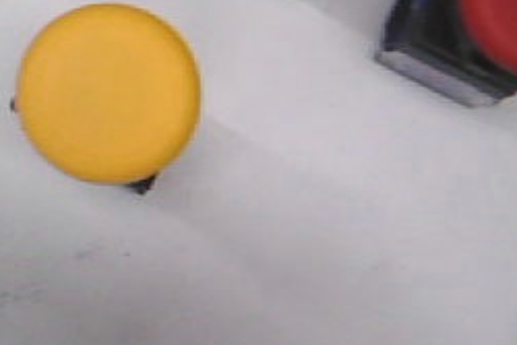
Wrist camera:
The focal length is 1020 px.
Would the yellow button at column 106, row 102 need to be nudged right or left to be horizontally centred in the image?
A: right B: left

A: right

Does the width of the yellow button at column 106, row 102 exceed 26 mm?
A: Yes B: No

A: Yes

